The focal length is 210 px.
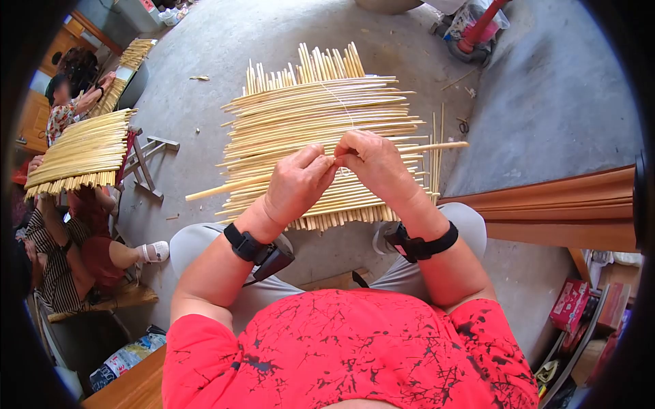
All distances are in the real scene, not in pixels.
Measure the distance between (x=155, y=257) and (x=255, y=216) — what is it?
0.851 meters

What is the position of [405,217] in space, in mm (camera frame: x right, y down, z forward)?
(95, 19, 248)

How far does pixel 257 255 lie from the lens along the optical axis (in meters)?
0.288

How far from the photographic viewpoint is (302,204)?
26.6cm

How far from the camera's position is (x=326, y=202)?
522mm

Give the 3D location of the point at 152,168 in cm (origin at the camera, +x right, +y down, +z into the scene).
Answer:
(-89.6, -17.1, 77.6)

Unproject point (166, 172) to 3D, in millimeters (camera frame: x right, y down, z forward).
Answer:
(-775, -140, 777)

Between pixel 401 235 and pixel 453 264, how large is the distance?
0.093 meters

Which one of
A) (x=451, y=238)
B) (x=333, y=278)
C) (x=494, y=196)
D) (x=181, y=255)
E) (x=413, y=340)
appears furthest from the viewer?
(x=333, y=278)

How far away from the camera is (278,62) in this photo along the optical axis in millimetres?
789

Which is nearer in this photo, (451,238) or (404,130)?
(451,238)

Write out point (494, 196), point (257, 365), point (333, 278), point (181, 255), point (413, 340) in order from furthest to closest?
point (333, 278) → point (494, 196) → point (181, 255) → point (413, 340) → point (257, 365)

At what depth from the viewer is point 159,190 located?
75.7cm

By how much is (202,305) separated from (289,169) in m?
0.237

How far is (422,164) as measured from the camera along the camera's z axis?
0.775 meters

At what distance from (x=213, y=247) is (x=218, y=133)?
70.1cm

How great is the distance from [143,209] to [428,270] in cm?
118.3

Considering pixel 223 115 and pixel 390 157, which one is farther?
pixel 223 115

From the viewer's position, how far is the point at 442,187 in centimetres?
76.3

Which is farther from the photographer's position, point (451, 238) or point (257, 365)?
point (451, 238)

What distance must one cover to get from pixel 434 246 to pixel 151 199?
1130 millimetres

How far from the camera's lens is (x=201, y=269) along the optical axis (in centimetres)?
25.0

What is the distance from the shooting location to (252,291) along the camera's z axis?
1.199 ft
